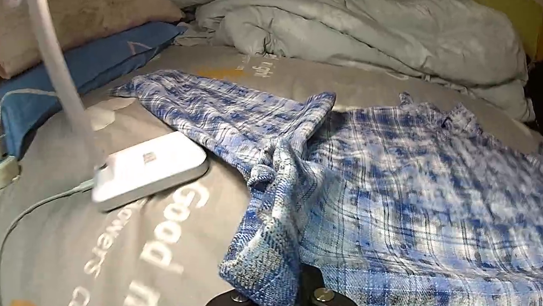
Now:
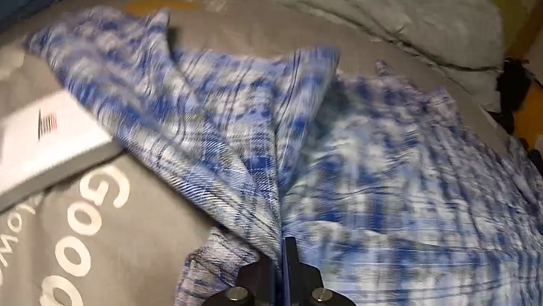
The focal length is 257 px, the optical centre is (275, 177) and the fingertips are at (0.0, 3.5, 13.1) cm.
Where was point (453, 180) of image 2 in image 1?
[466, 177]
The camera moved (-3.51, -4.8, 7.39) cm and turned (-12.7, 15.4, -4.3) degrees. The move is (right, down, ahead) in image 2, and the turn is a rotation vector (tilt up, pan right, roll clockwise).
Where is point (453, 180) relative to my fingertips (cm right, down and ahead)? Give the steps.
Match in image 1: (466, 177)
Lens distortion: too large to triangulate
Estimated depth ≈ 26.2 cm
Right of the camera ≈ 22.1 cm
Down from the camera ≈ 0.4 cm
Offset = (right, down, depth) - fingertips = (22.1, 0.4, 26.2) - (0.0, 3.5, 13.1) = (22.1, -3.1, 13.1) cm
If I closed now, would that point be between the fingertips? no
